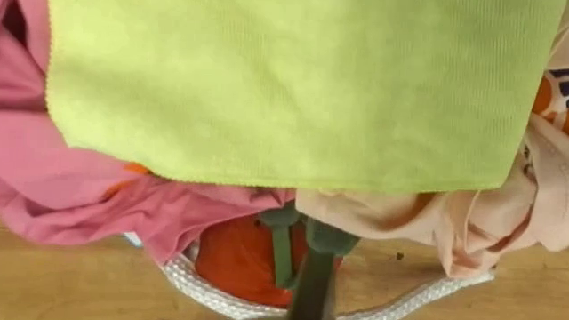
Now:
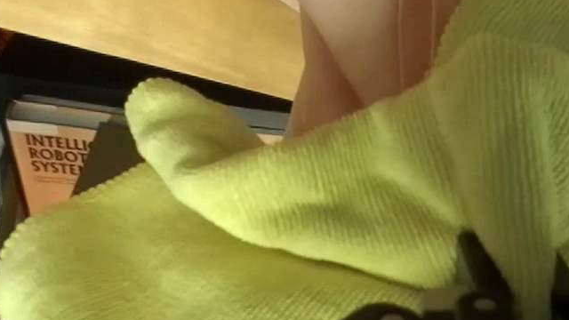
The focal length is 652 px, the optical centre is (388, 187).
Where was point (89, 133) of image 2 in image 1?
out of view
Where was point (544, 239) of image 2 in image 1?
moved
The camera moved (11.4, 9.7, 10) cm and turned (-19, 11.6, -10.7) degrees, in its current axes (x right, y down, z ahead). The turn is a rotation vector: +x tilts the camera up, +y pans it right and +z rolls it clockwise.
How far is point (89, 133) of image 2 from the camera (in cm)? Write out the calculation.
Match in image 1: out of view, so can't triangulate
Estimated depth ≈ 93.8 cm
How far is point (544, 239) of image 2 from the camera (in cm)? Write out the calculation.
Match in image 1: it moved, so can't triangulate
Estimated depth ≈ 14.7 cm
